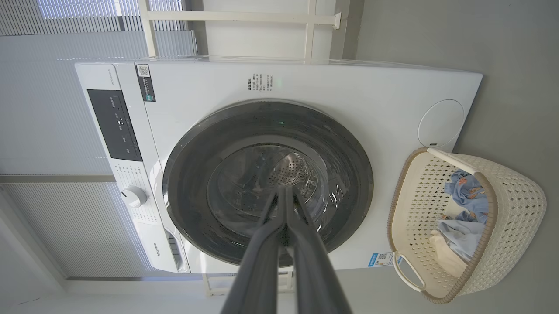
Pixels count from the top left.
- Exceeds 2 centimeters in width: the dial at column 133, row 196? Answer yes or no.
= yes
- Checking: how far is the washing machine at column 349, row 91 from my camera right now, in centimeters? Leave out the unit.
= 41.6
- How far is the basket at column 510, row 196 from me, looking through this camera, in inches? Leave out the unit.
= 12.0
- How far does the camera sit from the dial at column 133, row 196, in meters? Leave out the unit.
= 0.499
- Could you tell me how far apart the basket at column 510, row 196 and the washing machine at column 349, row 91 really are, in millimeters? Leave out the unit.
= 302
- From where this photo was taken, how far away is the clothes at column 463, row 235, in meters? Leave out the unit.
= 0.406
